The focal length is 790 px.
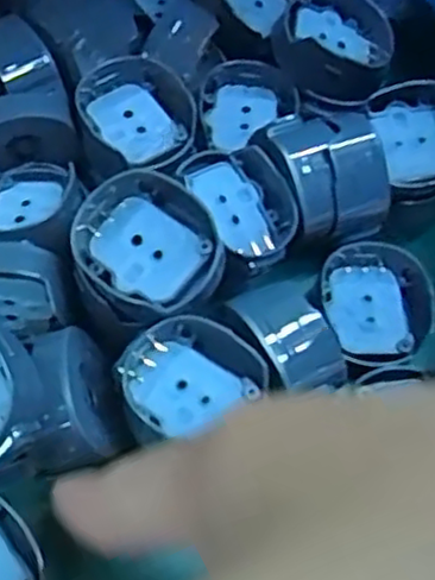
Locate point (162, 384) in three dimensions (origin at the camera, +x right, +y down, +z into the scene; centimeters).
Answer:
(-1.1, 1.8, 15.2)

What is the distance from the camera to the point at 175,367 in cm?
15.3

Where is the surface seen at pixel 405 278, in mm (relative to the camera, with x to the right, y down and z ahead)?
(42, -2, 186)

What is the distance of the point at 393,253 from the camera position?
0.18 meters

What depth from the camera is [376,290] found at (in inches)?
7.26

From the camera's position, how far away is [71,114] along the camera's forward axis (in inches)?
6.96

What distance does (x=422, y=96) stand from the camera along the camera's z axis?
19.4cm

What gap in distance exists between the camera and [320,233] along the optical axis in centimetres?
18.1

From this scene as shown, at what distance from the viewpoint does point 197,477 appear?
10.6 cm

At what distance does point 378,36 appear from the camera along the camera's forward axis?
210mm

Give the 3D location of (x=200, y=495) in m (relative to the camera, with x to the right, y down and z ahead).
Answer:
(-0.002, 0.027, 0.104)

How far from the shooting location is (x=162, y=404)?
0.15 meters
